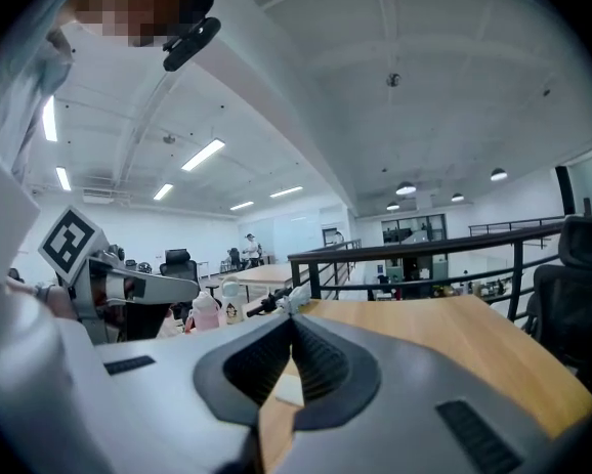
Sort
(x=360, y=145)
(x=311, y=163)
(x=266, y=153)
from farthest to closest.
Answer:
(x=266, y=153) > (x=360, y=145) > (x=311, y=163)

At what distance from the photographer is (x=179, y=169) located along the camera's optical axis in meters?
3.59

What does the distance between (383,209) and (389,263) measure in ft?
7.99

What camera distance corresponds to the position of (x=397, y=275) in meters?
5.90

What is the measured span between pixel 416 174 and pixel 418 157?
1.05 metres

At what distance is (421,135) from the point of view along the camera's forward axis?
260.3cm

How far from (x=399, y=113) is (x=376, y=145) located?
1.06 meters

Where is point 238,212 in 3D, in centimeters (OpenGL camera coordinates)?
(-247.9, 105.6, -630.3)

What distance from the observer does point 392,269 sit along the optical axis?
19.899ft

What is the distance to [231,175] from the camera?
4565mm

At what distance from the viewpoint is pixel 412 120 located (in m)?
2.25

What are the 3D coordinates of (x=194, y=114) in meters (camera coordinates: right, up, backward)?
(-1.872, 2.275, -2.066)

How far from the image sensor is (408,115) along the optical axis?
2.15m

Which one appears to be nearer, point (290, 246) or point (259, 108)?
point (259, 108)

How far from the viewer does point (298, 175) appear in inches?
198.63

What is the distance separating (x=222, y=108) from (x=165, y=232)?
4.31 m

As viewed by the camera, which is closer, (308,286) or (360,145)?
(308,286)
